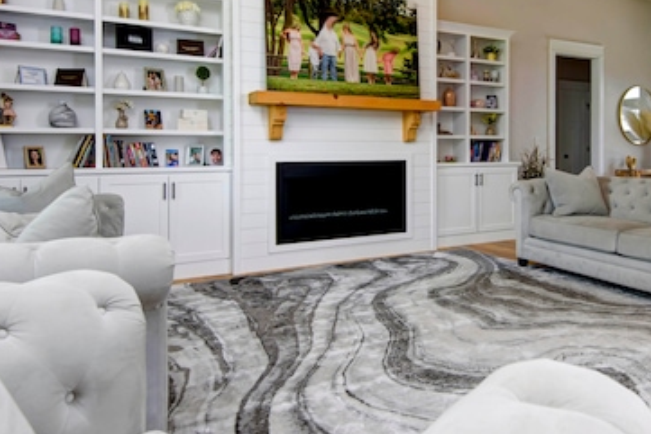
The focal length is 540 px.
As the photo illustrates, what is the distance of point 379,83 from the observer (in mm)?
4920

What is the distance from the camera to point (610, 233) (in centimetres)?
354

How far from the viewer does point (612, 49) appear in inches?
268

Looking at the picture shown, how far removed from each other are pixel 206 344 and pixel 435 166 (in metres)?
3.09

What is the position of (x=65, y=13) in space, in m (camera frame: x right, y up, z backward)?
(-1.87, 1.52, -4.26)

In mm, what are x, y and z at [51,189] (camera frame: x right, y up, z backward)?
(-1177, 138, -2654)

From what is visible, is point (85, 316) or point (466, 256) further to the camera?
point (466, 256)

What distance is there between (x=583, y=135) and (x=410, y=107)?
3834mm

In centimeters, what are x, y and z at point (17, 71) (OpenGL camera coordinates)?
(-224, 111, -442)

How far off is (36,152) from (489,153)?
4208mm

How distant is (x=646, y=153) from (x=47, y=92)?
7.22m

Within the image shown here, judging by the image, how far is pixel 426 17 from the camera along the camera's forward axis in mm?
5125

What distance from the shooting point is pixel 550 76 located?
6359 mm

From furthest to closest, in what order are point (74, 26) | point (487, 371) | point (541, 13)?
point (541, 13) > point (74, 26) > point (487, 371)

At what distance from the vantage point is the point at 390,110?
510 cm

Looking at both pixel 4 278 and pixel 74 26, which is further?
pixel 74 26

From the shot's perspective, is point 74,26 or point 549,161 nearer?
point 74,26

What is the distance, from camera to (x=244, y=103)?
460 cm

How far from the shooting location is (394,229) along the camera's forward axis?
525cm

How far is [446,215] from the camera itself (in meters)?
5.55

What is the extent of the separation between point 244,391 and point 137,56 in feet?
10.0

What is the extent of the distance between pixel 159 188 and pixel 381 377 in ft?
8.84

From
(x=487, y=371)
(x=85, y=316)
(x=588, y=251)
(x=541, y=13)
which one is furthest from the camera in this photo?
(x=541, y=13)
